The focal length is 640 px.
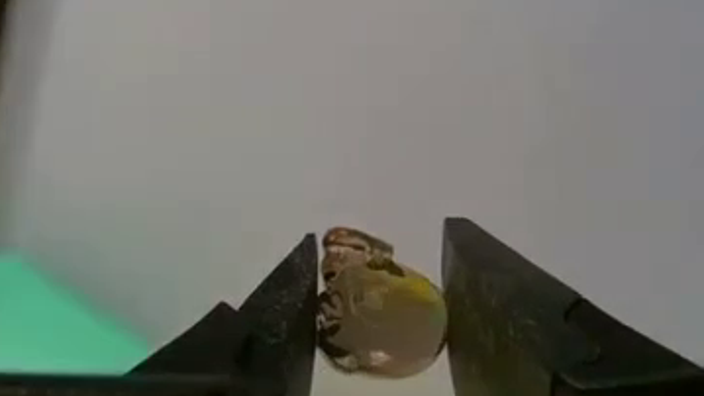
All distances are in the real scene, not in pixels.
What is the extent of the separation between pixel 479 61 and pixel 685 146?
0.194 ft

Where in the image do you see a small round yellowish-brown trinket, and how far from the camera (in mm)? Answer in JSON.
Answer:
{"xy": [377, 312], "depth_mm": 96}

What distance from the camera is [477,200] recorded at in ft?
0.644

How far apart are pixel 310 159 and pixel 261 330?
0.489 ft

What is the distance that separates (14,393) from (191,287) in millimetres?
217

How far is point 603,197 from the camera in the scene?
183 millimetres

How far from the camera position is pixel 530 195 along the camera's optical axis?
0.623ft

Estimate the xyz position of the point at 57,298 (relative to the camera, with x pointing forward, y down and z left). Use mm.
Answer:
(265, 43, 126)

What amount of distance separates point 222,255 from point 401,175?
0.078 meters

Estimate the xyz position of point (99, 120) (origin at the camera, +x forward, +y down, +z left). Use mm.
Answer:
(250, -31, 103)

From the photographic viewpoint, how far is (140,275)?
0.837 feet

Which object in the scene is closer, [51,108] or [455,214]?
[455,214]

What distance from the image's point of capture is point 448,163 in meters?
0.198

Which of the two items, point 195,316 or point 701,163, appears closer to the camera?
point 701,163

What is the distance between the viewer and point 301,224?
22.1 cm

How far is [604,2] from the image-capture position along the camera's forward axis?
0.567ft

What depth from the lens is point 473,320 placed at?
0.294 feet

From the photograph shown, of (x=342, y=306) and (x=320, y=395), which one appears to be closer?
(x=342, y=306)
